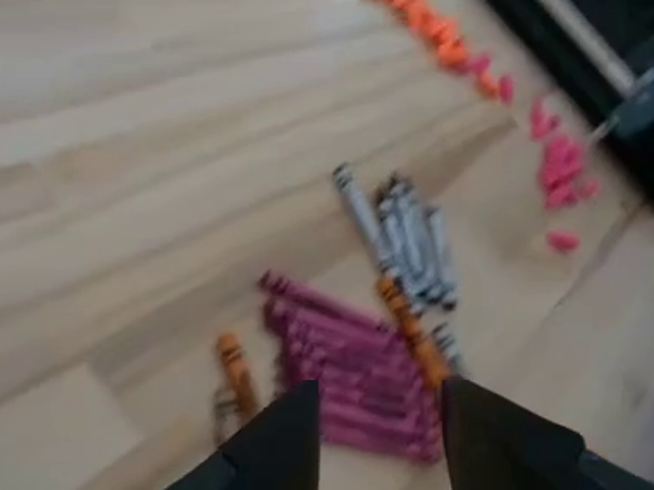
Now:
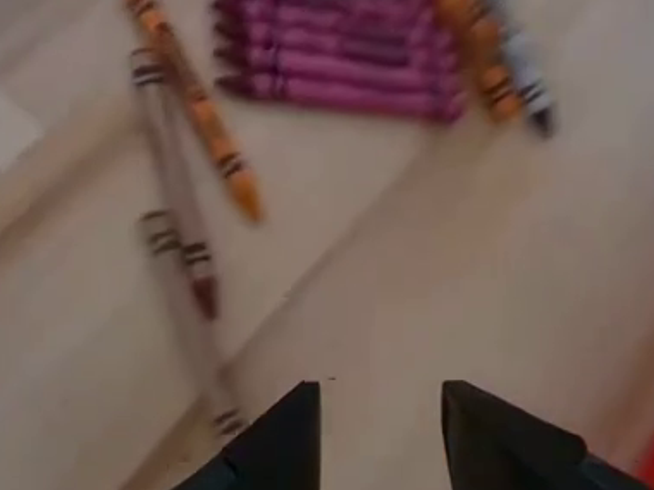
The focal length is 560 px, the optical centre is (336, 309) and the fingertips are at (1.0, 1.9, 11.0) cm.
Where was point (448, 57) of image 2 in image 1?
[431, 414]
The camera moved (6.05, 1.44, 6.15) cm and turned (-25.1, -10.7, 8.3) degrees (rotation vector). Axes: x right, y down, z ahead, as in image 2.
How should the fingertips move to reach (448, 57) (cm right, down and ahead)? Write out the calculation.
In image 1: (431, 414)
Lens distortion: small
Without the rotation = (431, 414) rotated by (25.1, 10.7, -8.3) degrees = (545, 139)
Disparity in x = 545 - 448 = 97 px
Pixels from centre = 545 - 336 = 209 px
Depth = (focal length · move right - pixels from centre · move ahead) / disparity = (560 · 6.05 - 209 · 6.15) / 97 = (3388 - 1285.35) / 97 = 2102.65 / 97 = 21.7 cm
Right of the camera = (x - centre x) · depth / focal length = (448 - 336) · 21.7 / 560 = 4.3 cm
Down from the camera = (y - centre y) · depth / focal length = (57 - 309) · 21.7 / 560 = -9.8 cm
Offset = (right, down, depth) - fingertips = (4.3, -9.8, 21.7) - (1.0, 1.9, 11.0) = (3.3, -11.7, 10.7) cm
Between the fingers? no
